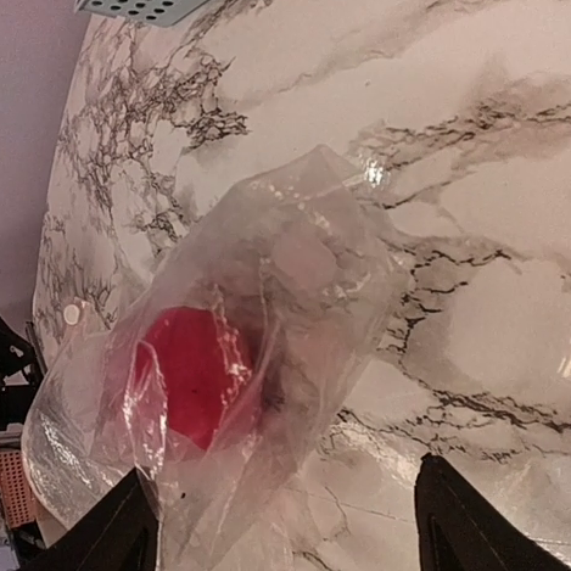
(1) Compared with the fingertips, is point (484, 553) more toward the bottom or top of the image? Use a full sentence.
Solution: Point (484, 553) is nearer the bottom of the image than the fingertips.
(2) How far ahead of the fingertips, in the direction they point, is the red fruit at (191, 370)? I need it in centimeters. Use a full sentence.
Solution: Measured along the approach axis, the fingertips are short of the red fruit at (191, 370) by 7.4 cm.
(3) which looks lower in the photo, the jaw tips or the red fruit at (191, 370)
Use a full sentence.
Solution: The jaw tips are lower in the photo.
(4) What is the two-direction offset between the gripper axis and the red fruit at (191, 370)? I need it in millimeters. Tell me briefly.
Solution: The gripper should go 37 mm left and 22 mm down.
